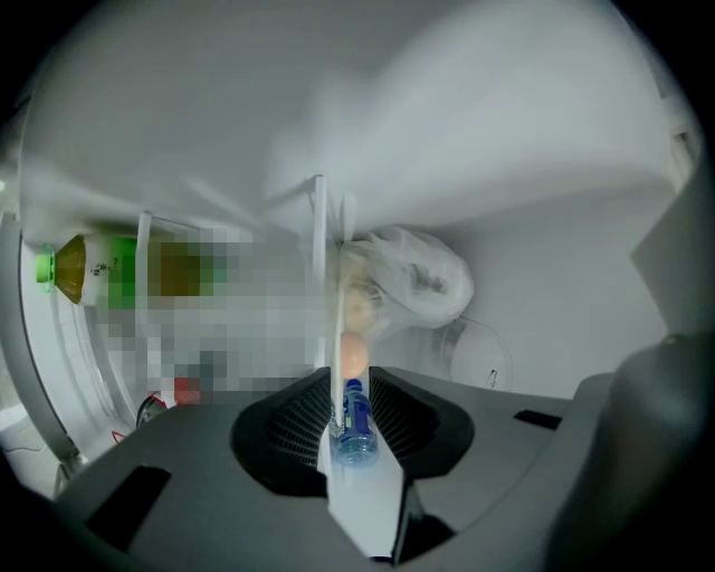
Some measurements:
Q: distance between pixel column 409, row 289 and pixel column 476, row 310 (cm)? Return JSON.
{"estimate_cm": 10.4}
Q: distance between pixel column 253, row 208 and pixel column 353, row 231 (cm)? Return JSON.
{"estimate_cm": 14.2}
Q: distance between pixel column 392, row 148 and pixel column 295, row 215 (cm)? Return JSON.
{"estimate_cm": 13.1}
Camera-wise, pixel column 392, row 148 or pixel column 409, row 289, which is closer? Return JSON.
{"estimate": "pixel column 392, row 148"}
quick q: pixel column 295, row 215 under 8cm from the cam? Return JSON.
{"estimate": false}
